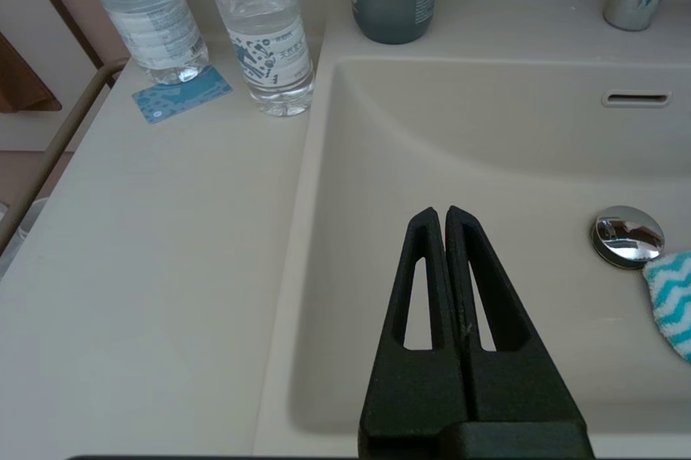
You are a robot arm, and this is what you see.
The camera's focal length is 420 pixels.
A person stands in front of the camera, facing it. Which of their hands, left or right, is farther from the chrome drain plug? Return JSON.
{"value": "right"}

What sign is the chrome drain plug's horizontal offset from centre if rightward counts as positive, negative or positive? Return JSON.
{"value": "positive"}

